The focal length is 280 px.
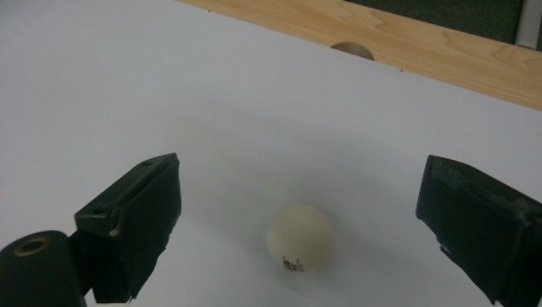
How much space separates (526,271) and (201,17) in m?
0.311

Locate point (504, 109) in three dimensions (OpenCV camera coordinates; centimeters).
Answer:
(20.0, -3.7, 23.6)

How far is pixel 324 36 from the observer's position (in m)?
0.302

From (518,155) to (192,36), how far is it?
303 mm

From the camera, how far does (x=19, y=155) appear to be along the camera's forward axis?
221 millimetres

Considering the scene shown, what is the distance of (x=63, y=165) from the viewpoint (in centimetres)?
21.7

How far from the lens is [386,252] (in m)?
0.187

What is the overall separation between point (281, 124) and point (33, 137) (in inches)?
8.10

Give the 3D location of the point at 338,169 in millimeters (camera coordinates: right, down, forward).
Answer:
(52, 13, 214)

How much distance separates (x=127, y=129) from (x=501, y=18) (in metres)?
1.590

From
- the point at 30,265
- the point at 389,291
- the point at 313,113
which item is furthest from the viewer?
the point at 313,113

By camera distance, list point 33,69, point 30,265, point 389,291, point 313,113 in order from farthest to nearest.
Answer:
point 33,69 → point 313,113 → point 389,291 → point 30,265

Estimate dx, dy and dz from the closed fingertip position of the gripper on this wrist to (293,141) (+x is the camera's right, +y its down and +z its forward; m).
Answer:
(0.010, -0.016, 0.112)

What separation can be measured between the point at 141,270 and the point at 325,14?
325 millimetres

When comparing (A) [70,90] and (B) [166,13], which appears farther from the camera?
(B) [166,13]

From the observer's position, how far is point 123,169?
0.706 ft

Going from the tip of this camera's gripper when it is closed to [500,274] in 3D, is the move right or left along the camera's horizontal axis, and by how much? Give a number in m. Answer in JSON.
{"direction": "right", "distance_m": 0.044}

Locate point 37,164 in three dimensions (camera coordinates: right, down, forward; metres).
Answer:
(-0.184, 0.009, 0.218)

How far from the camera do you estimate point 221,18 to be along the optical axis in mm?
287

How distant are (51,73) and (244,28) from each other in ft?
0.614

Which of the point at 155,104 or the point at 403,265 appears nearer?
the point at 403,265

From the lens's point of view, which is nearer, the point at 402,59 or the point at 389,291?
the point at 389,291

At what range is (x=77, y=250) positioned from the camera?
61 mm

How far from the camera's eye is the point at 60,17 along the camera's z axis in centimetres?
29.1

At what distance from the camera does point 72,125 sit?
0.233m

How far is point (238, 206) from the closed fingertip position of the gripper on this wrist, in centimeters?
10.1

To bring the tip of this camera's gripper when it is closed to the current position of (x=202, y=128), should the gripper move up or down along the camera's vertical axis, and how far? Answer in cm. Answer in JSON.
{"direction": "up", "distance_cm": 2.7}
